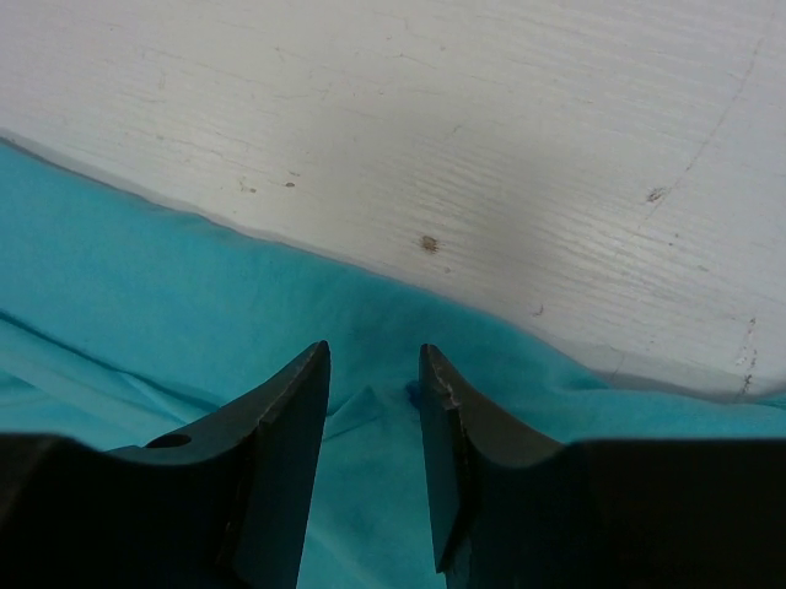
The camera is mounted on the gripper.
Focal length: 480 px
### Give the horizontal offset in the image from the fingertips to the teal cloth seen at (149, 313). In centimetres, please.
9.1 cm to the left, approximately.

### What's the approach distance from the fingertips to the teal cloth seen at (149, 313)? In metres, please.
0.035 m or so.

